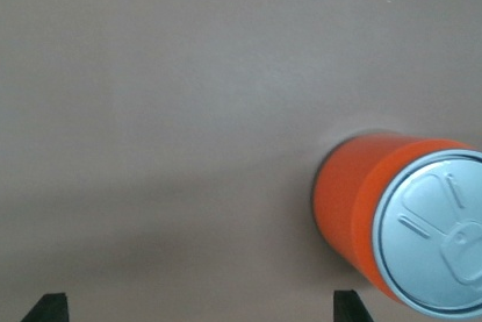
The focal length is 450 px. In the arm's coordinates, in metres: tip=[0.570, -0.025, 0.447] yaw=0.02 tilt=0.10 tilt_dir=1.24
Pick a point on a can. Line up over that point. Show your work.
Can: at (431, 216)
Going straight down, the gripper lands at: (209, 170)
Error right in the image ≈ 0.215 m
Error up in the image ≈ -0.027 m
Image right, in the arm's axes = (cos(yaw), sin(yaw)) = (cos(0.02), sin(0.02)) = (1.000, 0.020)
Image up, in the arm's axes = (-sin(yaw), cos(yaw)) = (-0.020, 1.000)
Move = error right * image right + error up * image up = 0.215 * (1.000, 0.020) + (-0.027) * (-0.020, 1.000) = (0.216, -0.023) m
Target = tip + move = (0.570, -0.025) + (0.216, -0.023) = (0.786, -0.048) m
Distance to move = sqrt(0.216^2 + (-0.023)^2) = 0.217 m
Already lined up (within 0.02 m)? 0.217 >= 0.02, so no
